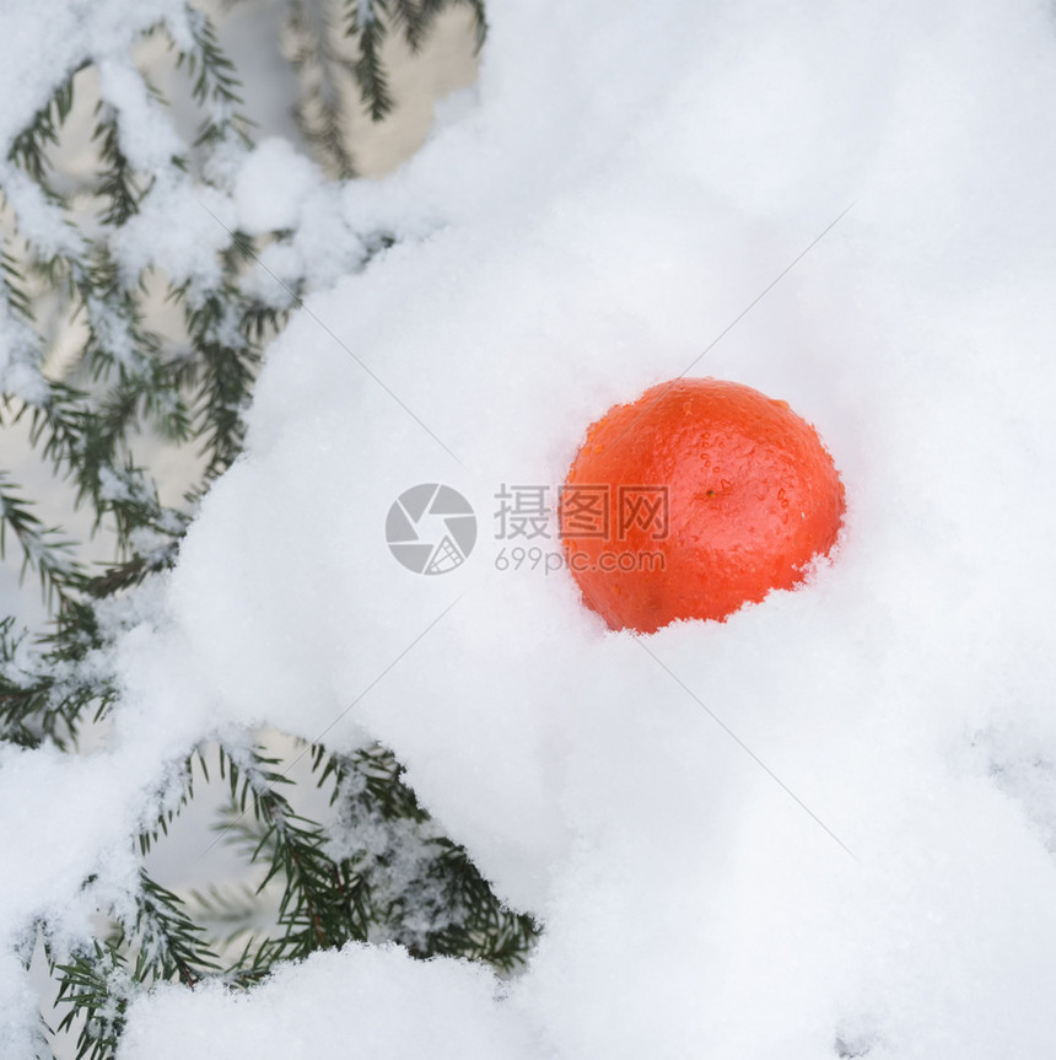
Hey, how wide's the orange fruit near (695, 504)?
(a) 62 millimetres
(b) 32 millimetres

a

